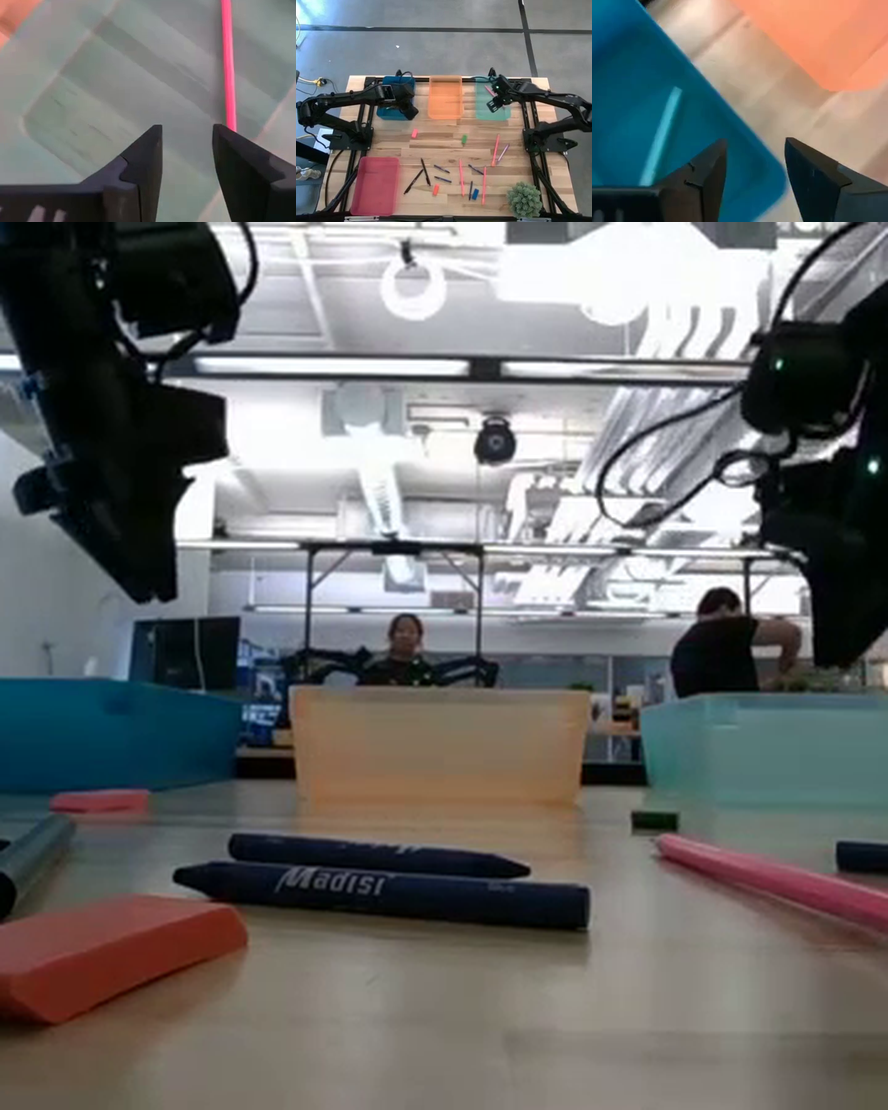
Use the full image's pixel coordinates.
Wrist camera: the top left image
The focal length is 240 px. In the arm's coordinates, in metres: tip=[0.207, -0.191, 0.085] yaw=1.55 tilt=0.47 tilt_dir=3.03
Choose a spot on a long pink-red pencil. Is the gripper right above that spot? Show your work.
Long pink-red pencil: at (227, 44)
Going straight down, the gripper lands at: (174, 127)
Gap right in the image ≈ 0.046 m
Gap up in the image ≈ 0.072 m
Image right, in the arm's axes = (cos(yaw), sin(yaw)) = (cos(1.55), sin(1.55)) = (0.021, 1.000)
Image up, in the arm's axes = (-sin(yaw), cos(yaw)) = (-1.000, 0.021)
Move = gap right × image right + gap up × image up = 0.046 × (0.021, 1.000) + 0.072 × (-1.000, 0.021) = (-0.071, 0.048) m
New position = tip + move = (0.207, -0.191) + (-0.071, 0.048) = (0.136, -0.143) m
Length of the move = √((-0.071)² + 0.048²) = 0.086 m
Lined up (within 0.02 m)? 0.086 ≥ 0.02, so no
